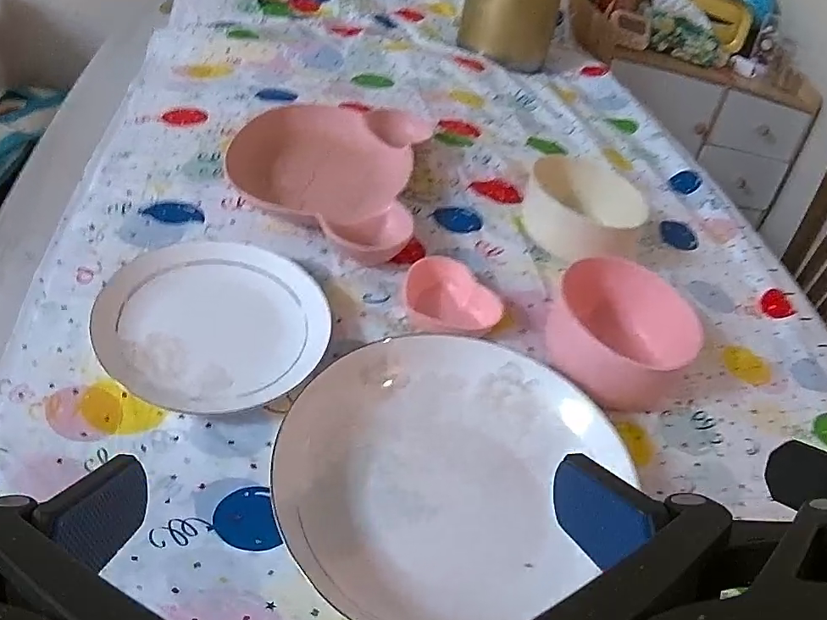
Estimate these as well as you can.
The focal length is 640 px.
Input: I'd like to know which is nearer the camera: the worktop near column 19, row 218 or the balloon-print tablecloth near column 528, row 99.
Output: the worktop
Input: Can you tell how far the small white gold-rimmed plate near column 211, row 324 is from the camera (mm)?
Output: approx. 414 mm
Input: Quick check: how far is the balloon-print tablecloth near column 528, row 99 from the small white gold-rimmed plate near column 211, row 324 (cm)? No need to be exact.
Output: approx. 56 cm
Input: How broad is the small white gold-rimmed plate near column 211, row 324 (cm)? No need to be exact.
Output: approx. 16 cm
